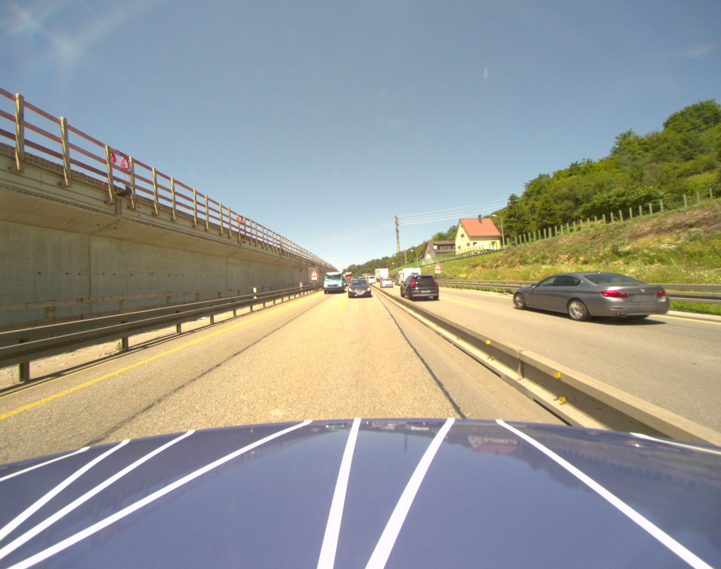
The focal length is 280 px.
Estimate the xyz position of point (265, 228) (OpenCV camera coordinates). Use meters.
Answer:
(-8.45, -4.94, 24.20)

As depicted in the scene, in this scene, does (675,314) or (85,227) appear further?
(85,227)

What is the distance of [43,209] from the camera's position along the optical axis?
7.40 meters

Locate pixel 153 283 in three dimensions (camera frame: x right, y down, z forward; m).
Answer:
(-9.40, -0.04, 12.45)

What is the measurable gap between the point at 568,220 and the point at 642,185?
2020cm

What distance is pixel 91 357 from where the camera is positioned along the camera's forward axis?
6.79m

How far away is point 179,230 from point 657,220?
103 feet

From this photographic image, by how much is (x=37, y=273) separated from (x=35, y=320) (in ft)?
4.50

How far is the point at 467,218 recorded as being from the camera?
6989 cm

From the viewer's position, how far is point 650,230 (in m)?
19.8

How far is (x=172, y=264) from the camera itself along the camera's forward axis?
13763mm

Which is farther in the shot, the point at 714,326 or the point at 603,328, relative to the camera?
the point at 603,328

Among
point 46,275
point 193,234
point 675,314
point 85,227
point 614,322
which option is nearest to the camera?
point 675,314

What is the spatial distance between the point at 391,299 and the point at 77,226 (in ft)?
47.0

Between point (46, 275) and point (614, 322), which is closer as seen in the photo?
point (614, 322)

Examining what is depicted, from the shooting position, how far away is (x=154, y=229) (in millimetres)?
11311

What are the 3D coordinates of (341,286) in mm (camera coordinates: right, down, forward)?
(-2004, 235, 28344)

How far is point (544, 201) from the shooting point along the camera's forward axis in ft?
177

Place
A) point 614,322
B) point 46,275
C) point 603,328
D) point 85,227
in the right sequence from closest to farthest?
1. point 614,322
2. point 603,328
3. point 46,275
4. point 85,227

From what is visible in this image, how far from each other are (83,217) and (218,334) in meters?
5.41

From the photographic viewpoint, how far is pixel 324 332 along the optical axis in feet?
28.3

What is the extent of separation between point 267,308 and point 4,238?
36.1 ft

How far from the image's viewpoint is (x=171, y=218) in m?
12.3
